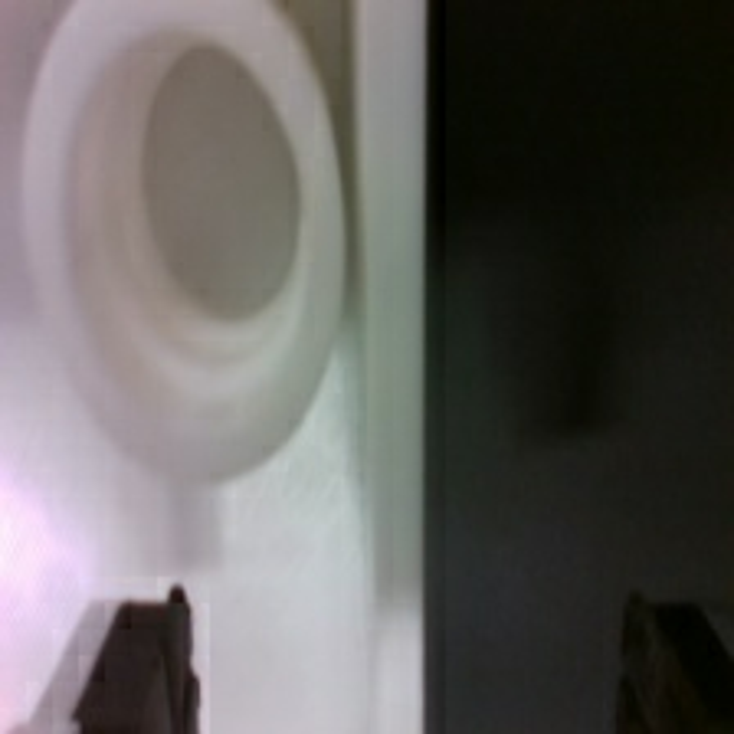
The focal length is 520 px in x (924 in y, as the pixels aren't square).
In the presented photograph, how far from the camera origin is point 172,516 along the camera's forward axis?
0.288 feet

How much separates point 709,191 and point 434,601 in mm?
66

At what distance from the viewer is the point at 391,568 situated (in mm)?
94

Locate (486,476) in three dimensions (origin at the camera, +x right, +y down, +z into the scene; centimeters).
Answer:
(2.2, 1.2, 9.9)

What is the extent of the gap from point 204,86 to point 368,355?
0.03m

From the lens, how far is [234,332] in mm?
82

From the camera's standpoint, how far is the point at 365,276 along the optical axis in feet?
0.27

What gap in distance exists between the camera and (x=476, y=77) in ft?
0.27

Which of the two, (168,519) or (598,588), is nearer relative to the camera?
(168,519)

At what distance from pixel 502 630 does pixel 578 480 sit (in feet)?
0.08

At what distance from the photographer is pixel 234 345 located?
82mm

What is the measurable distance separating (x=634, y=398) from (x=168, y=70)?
0.284ft

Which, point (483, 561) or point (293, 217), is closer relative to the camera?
point (293, 217)

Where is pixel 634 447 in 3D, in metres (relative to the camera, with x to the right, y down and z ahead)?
(0.051, 0.009, 0.101)

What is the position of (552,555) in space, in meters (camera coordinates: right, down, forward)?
(0.036, 0.022, 0.105)

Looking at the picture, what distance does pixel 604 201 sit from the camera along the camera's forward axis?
89mm

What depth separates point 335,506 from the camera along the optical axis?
91 millimetres

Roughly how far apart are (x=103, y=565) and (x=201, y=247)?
1.46 inches

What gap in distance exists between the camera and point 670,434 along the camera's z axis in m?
0.10

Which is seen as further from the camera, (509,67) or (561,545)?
(561,545)

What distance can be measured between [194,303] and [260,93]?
0.83 inches
